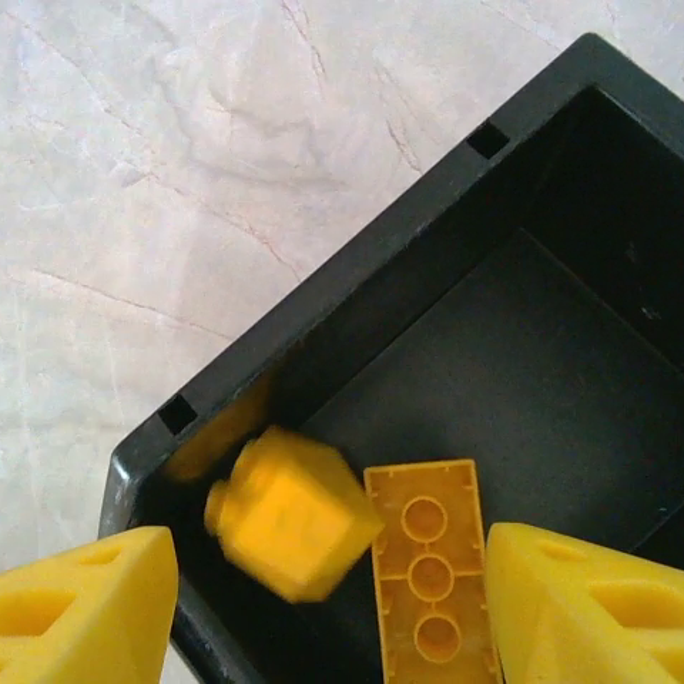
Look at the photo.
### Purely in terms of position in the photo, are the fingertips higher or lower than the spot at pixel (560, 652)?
Higher

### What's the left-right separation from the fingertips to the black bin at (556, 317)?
Right 77 millimeters

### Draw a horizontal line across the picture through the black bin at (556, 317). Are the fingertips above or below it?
Below

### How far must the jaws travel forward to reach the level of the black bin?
104 millimeters

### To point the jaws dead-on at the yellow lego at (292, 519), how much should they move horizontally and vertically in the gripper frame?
Left 9 millimeters / down 37 millimeters

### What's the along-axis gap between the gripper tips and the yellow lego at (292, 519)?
47 millimeters

